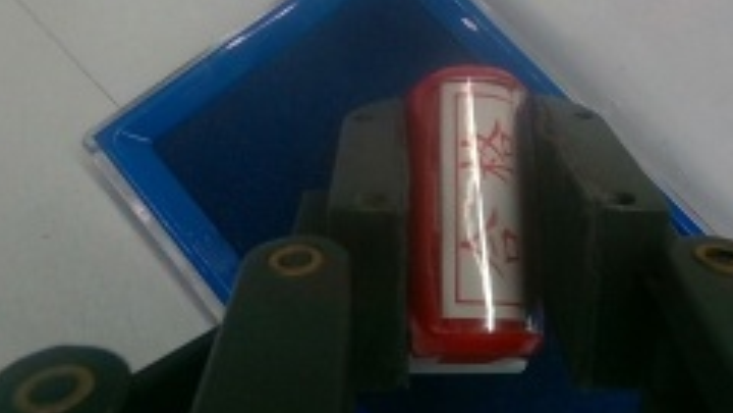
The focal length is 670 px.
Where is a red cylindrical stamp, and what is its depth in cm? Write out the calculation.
Pixel: (474, 325)
Edges: (458, 69), (477, 362)
Apparent size = √((477 − 458)² + (362 − 69)²) = 294 px
Real size ≈ 3.9 cm
Depth = focal length × real size / apparent size = 670 × 3.9 / 294 = 8.9 cm
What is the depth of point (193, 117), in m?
0.139
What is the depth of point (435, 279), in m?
0.084
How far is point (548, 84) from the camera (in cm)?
15.6
